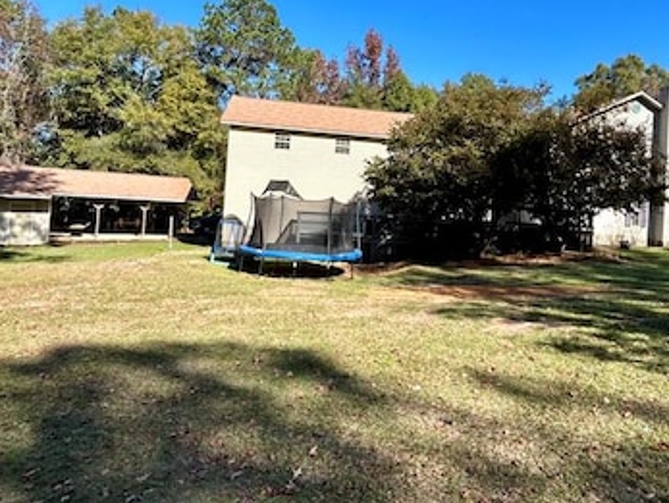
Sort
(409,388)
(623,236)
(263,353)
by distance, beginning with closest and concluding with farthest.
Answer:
(409,388) < (263,353) < (623,236)

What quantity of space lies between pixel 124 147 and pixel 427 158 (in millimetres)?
21833

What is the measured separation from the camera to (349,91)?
40.9 metres

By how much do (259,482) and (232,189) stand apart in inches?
769

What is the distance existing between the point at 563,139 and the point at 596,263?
14.1 ft

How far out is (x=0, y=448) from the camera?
14.6ft

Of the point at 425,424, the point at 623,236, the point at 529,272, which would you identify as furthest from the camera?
the point at 623,236

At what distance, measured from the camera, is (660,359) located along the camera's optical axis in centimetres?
630

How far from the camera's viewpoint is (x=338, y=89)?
41.2 m

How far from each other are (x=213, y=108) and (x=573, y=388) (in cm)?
3131

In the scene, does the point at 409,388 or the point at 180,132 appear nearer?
the point at 409,388

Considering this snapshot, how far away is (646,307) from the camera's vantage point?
374 inches

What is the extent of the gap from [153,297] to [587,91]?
16.2 m

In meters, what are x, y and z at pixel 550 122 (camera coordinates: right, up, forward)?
(7.16, 4.28, 16.87)

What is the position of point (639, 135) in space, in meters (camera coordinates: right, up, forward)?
(10.74, 4.07, 17.68)

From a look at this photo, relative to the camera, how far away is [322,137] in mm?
22661

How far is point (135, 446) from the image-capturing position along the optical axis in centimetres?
442

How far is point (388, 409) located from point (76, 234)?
95.0 ft

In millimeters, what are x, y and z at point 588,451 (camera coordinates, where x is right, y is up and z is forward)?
(1924, -1484, 4053)

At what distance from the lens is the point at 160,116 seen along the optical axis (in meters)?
32.0

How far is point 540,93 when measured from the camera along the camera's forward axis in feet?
59.3

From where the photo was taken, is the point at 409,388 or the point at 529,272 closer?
the point at 409,388

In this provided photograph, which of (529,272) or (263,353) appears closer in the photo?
(263,353)
